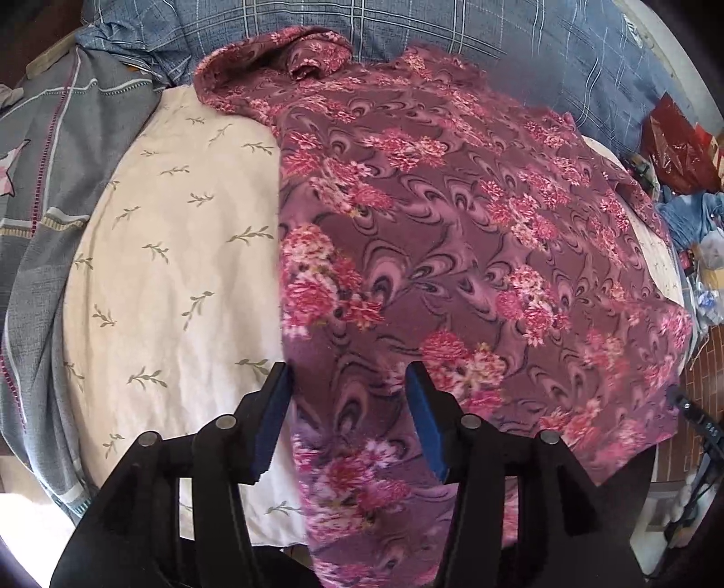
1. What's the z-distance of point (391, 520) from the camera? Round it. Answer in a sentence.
Looking through the camera, point (391, 520) is about 10cm away.
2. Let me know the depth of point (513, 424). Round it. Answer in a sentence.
Relative to the camera, point (513, 424) sits at a depth of 12cm.
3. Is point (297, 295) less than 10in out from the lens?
yes
